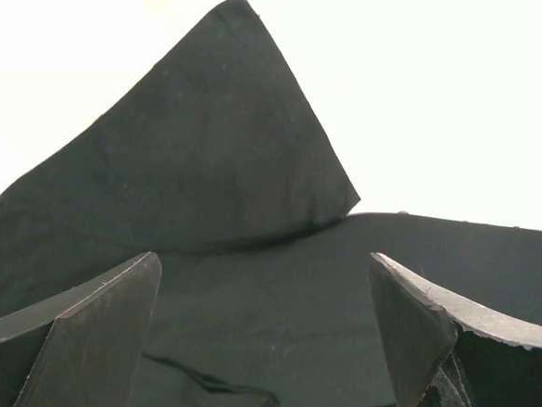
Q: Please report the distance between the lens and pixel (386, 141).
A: Roughly 28.9 cm
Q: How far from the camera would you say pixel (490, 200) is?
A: Roughly 34.6 cm
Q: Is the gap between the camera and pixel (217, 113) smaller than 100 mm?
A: No
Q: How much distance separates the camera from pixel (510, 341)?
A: Roughly 6.2 cm
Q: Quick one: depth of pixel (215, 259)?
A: Roughly 27.4 cm
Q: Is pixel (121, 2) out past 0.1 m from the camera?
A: Yes
